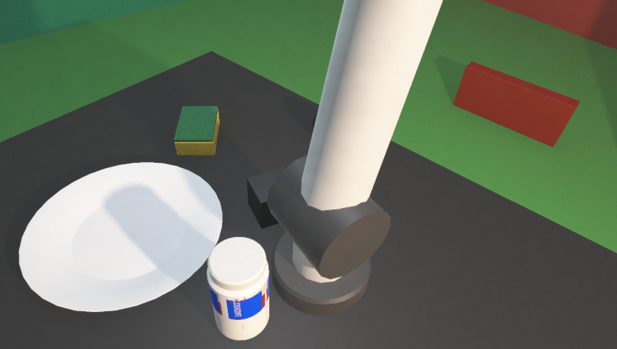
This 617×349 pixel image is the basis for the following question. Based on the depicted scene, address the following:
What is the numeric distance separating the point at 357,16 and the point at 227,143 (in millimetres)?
469

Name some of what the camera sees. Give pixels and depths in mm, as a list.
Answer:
- jar (239,287): 413 mm
- sponge (197,131): 711 mm
- plate (120,237): 581 mm

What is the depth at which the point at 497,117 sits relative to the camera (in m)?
2.10

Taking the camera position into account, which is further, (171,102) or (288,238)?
(171,102)

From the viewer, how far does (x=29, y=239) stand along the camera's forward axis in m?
0.55

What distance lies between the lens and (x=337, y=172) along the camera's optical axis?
400mm

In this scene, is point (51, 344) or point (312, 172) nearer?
point (312, 172)

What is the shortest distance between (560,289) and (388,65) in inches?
17.08

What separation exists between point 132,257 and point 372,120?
1.255ft

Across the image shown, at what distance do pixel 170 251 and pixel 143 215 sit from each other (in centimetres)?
8.2

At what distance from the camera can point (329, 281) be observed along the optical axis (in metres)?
0.51

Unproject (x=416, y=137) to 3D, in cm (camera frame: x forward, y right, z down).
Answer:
(199.7, 51.3, -17.5)

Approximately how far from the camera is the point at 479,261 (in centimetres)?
59.2

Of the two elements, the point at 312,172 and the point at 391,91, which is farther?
the point at 312,172

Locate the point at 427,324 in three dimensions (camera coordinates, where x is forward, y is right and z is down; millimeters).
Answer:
(517, 146, 185)

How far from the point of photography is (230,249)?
0.44 m

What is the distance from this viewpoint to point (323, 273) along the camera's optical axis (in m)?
0.45

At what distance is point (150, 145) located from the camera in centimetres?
73.2
